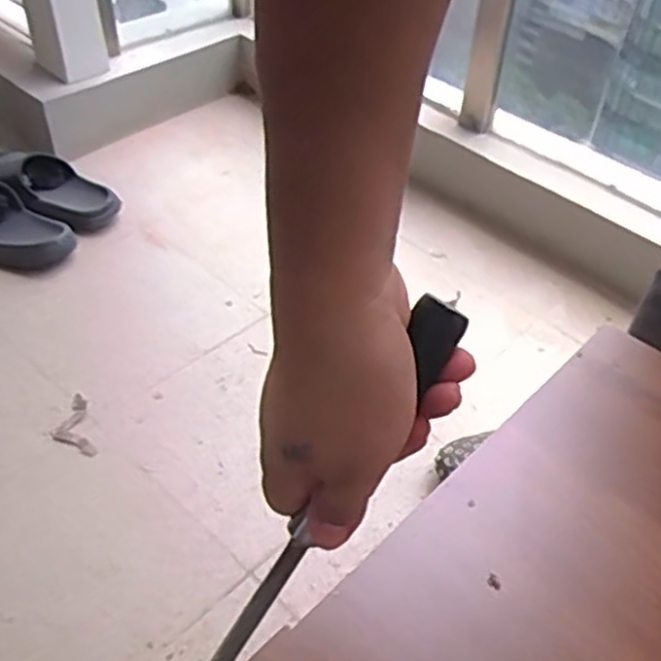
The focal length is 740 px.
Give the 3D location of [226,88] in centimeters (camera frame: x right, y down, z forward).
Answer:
(-21.4, -49.6, 154.2)

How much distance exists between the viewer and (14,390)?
0.978 meters

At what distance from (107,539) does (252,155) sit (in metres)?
0.867

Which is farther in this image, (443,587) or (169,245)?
(169,245)

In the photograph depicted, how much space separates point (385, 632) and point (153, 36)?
1304 millimetres

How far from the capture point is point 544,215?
1183 mm

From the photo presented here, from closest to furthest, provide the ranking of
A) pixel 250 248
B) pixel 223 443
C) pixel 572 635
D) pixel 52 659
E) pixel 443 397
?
pixel 443 397 < pixel 572 635 < pixel 52 659 < pixel 223 443 < pixel 250 248

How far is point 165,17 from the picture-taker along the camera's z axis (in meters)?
1.442

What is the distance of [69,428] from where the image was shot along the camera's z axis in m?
0.943

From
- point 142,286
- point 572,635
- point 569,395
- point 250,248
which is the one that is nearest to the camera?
point 572,635

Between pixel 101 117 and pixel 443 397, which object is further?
pixel 101 117

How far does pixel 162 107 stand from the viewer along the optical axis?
144.1cm

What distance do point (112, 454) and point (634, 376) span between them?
2.085 feet

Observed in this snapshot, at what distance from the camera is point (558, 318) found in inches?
44.53

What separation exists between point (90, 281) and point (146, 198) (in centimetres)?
22.1

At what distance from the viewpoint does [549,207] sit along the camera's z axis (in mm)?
1184

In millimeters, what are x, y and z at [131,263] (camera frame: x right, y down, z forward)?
(-308, -103, 1167)

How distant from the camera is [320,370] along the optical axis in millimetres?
281

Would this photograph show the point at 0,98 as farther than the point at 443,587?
Yes

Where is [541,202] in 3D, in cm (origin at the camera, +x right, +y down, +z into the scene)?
(34.2, -20.7, 118.9)

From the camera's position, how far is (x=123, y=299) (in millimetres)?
1106

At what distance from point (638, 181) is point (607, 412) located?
0.767 meters

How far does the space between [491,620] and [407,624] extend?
0.048 metres
